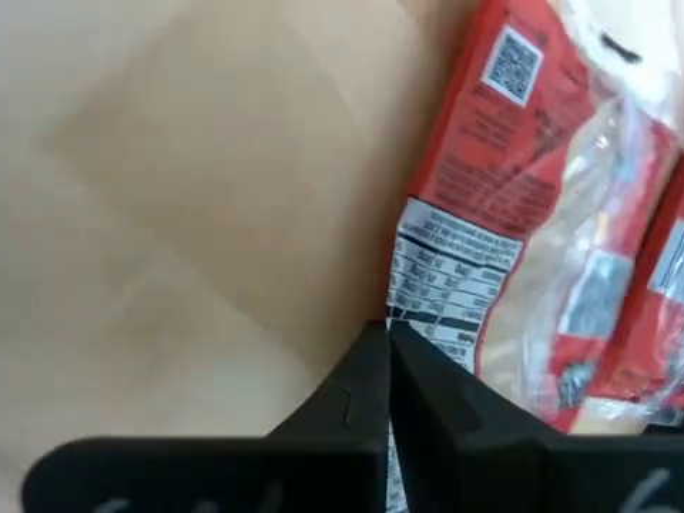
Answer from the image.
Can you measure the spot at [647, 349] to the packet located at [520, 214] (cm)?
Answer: The distance is about 10.5 centimeters.
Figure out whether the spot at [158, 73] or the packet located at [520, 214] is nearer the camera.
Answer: The spot at [158, 73], I think.
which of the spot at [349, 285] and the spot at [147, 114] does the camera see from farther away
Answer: The spot at [349, 285] is the farther one.
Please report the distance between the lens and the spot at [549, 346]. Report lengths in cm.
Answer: The spot at [549, 346] sits about 16.2 centimeters away.
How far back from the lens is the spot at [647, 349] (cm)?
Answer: Approximately 18.5 centimeters.
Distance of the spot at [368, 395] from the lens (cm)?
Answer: 6.9 centimeters, roughly.
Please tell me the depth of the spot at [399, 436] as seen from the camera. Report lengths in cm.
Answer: The depth is 8.9 centimeters.
